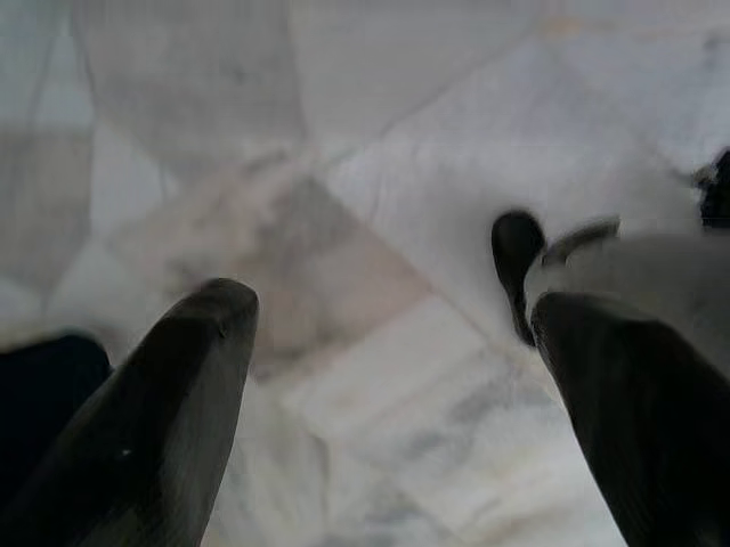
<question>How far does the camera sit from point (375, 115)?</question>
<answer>Somewhere near 60.8 cm.</answer>
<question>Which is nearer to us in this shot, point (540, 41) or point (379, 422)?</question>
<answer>Point (540, 41) is closer.</answer>
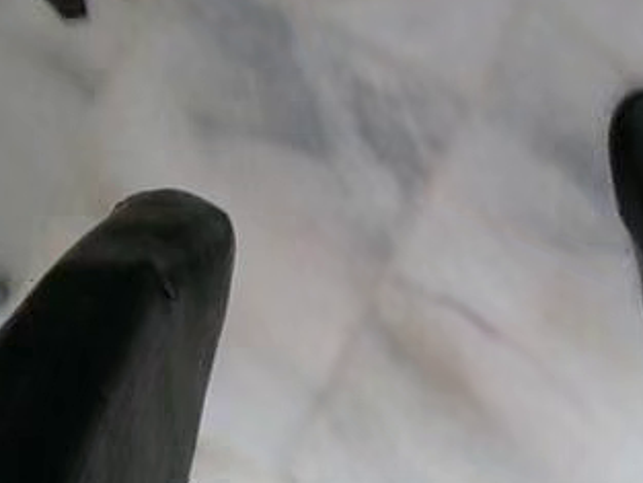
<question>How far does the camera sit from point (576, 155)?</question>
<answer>Somewhere near 57.3 cm.</answer>
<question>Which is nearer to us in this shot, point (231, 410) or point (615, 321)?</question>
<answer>Point (615, 321) is closer.</answer>
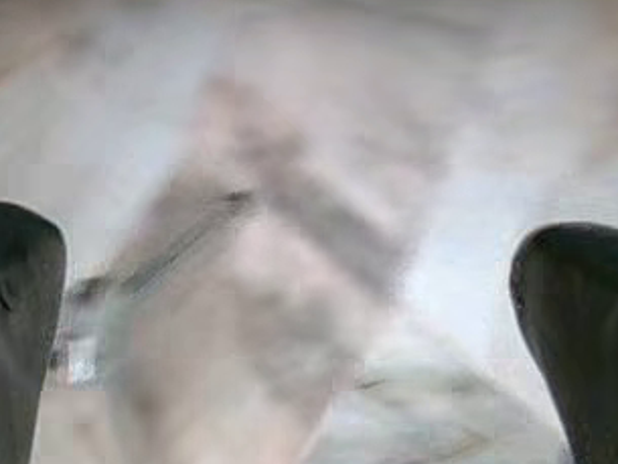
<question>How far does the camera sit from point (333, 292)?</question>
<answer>Somewhere near 89.5 cm.</answer>
